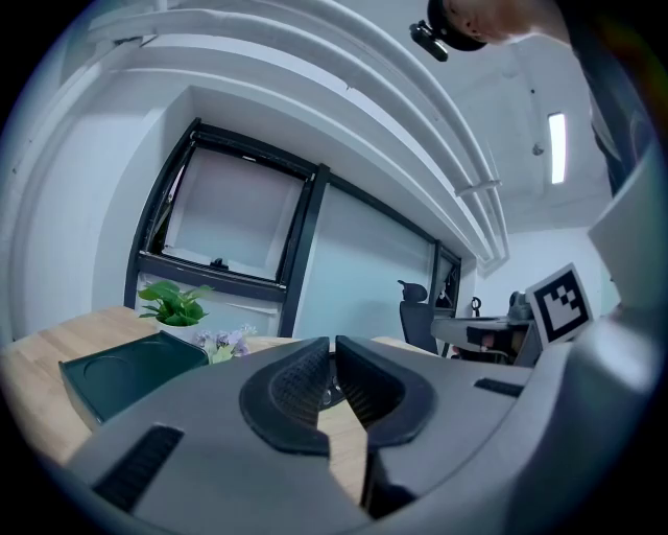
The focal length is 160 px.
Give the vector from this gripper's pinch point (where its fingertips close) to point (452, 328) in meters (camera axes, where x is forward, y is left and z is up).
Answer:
(0.040, -0.131, -0.024)

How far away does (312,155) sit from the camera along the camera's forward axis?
92.2 cm

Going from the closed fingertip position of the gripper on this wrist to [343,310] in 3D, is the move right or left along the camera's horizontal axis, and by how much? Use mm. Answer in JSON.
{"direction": "right", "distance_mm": 76}

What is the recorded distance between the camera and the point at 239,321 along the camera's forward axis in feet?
2.64

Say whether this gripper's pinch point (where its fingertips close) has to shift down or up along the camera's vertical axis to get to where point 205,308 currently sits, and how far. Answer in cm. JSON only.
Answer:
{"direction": "down", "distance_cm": 19.9}

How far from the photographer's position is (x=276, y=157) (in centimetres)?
85.0

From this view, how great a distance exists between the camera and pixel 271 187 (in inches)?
38.52

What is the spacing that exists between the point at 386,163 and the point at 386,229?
61.1 cm

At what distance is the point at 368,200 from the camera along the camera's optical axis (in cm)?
125.7

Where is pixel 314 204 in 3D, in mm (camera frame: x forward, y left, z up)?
(963, 118, 374)

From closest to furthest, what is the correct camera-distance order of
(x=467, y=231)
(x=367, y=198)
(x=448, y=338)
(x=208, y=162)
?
(x=448, y=338), (x=208, y=162), (x=367, y=198), (x=467, y=231)

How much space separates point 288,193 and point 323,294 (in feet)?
2.48

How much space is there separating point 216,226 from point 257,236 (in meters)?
0.27

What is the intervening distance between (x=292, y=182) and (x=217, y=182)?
0.51 m

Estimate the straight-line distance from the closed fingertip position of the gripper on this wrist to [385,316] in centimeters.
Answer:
148.6

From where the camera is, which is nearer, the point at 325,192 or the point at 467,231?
the point at 325,192

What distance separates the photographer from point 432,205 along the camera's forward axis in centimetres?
128.6

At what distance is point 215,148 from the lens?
678 millimetres

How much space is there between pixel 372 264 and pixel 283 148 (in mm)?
1121

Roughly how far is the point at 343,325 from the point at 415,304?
58.0 centimetres

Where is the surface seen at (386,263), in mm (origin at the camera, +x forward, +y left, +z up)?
(1433, -503, -8)

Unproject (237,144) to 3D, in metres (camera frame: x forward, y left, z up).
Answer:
(0.725, 0.575, 0.711)

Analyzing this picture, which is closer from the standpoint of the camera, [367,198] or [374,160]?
[374,160]

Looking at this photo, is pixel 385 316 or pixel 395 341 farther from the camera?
pixel 385 316

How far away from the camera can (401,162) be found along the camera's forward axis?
3.416 ft

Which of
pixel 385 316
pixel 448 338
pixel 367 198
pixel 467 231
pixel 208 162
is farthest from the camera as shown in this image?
pixel 467 231

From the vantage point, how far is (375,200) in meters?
1.29
